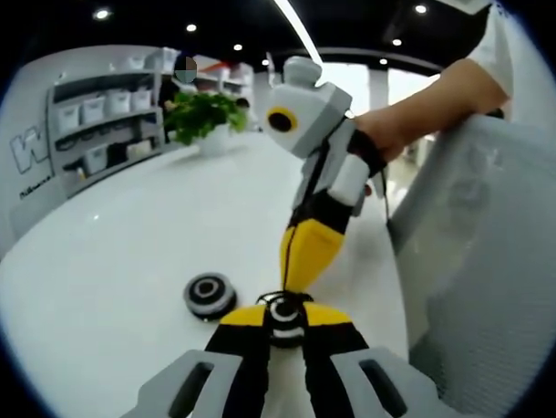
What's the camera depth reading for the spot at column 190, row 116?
63.5 centimeters
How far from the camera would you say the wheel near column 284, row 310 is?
11.8 centimeters
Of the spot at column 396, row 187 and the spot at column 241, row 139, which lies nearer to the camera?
the spot at column 241, row 139
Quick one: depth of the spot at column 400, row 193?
237.4 centimeters
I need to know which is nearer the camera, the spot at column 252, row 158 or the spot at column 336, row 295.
the spot at column 336, row 295
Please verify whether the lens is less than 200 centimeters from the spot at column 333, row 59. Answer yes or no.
no
